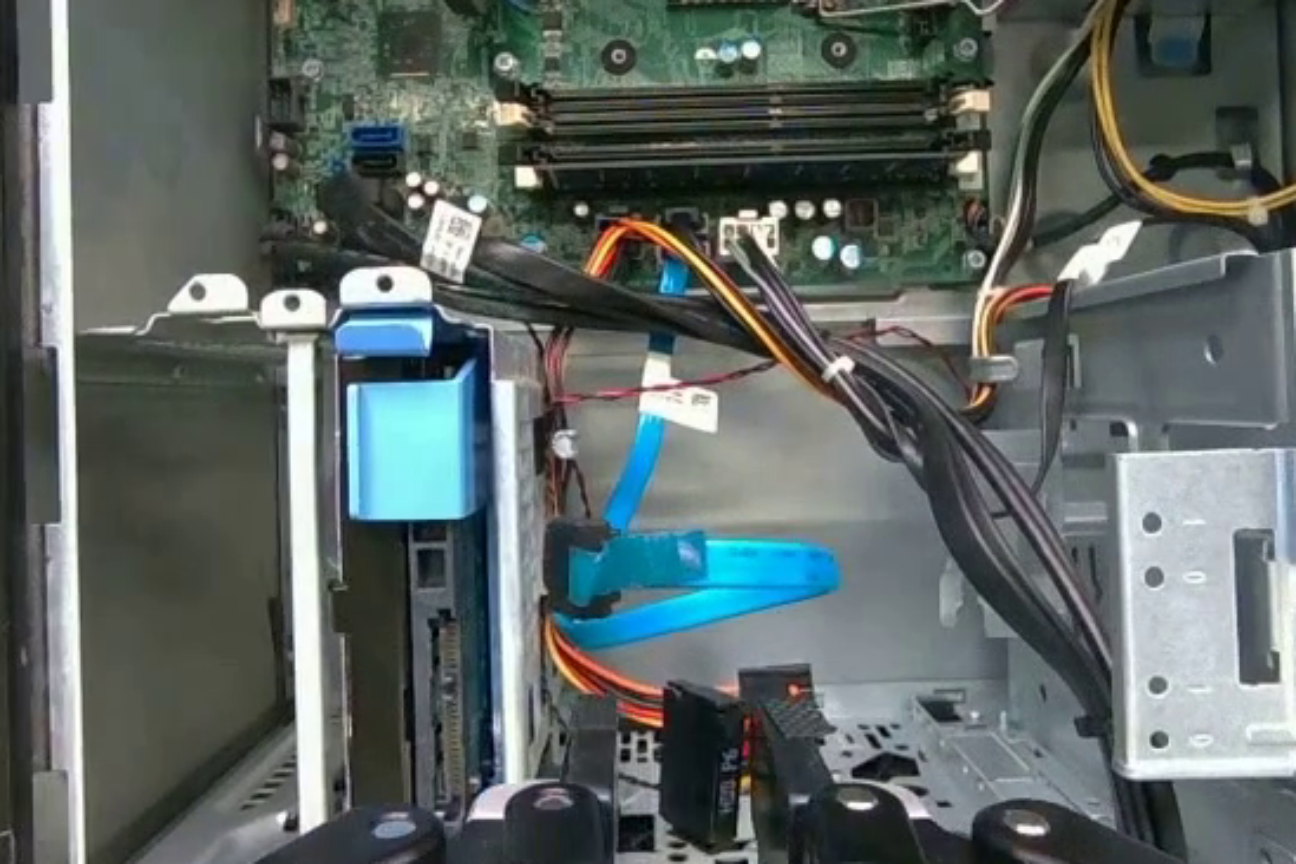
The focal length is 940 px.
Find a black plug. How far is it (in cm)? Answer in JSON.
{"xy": [702, 758], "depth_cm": 15.5}
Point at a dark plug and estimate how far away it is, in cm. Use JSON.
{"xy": [581, 565], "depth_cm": 24.9}
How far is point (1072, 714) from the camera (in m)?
0.277
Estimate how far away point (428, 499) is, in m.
0.178
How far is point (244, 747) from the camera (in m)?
0.282
